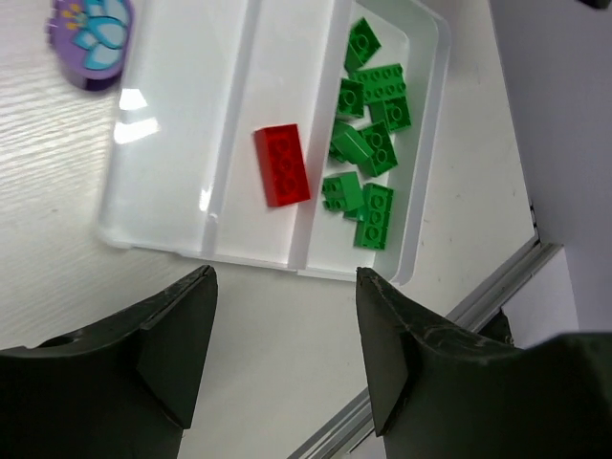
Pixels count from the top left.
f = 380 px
A hand reaching in from which edge of the photo is more likely to knock the purple lego at (90, 31), left or right?
A) right
B) left
=> B
If you scanned the image starting at its left edge, which would you reach last, the red lego at (279, 148) or the purple lego at (90, 31)?
A) the red lego
B) the purple lego
=> A
